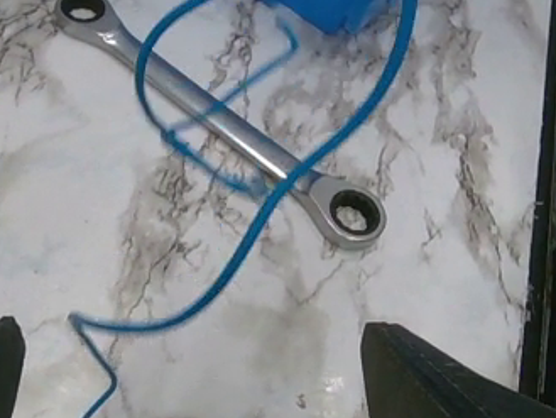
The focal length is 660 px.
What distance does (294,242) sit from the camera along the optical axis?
1.160ft

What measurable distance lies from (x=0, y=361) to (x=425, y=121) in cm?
34.2

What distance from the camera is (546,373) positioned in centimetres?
35.4

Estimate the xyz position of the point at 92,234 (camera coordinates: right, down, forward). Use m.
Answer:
(-0.093, 0.013, 0.326)

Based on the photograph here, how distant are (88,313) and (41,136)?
10.6cm

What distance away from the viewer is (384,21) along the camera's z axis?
18.40 inches

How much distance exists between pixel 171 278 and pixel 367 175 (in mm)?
135

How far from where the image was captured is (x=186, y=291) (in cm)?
32.3

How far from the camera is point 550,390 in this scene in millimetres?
347

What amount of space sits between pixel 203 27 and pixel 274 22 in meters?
0.048

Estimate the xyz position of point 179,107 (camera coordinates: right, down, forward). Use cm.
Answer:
(-5.7, -5.8, 38.2)

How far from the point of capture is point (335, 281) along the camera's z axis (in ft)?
1.142

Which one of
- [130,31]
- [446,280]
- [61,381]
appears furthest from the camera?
[130,31]

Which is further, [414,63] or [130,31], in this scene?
[414,63]

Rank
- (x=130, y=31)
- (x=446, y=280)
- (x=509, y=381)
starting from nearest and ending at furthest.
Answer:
1. (x=509, y=381)
2. (x=446, y=280)
3. (x=130, y=31)

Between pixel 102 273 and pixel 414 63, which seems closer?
pixel 102 273

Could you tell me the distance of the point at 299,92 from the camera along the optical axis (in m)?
0.412

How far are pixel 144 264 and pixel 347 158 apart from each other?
5.48 inches

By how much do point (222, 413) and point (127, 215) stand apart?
0.366 feet

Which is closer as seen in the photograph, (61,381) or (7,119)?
(61,381)

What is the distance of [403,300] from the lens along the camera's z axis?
352 millimetres

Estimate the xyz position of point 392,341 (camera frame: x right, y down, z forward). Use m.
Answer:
(0.023, 0.027, 0.137)

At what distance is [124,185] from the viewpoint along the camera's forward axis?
13.61 inches
